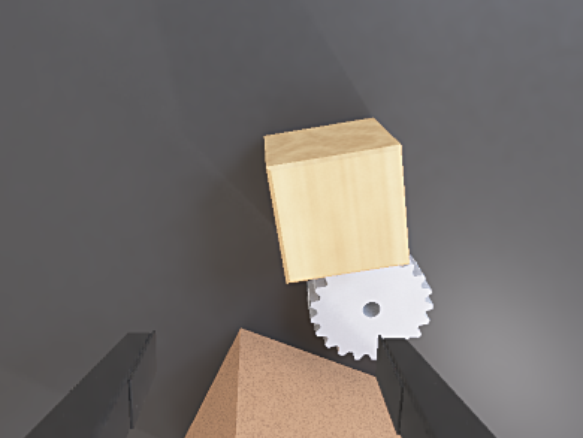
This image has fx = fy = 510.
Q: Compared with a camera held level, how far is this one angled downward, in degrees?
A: ~67°
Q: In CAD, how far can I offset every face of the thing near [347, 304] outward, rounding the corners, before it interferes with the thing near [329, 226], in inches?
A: ~0.3 inches
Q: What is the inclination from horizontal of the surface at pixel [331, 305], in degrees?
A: ~0°
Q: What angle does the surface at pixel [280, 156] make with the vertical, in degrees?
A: ~0°
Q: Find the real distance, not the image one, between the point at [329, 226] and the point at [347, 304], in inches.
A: ~2.3 inches
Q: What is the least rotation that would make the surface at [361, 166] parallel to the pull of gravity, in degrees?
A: ~90°
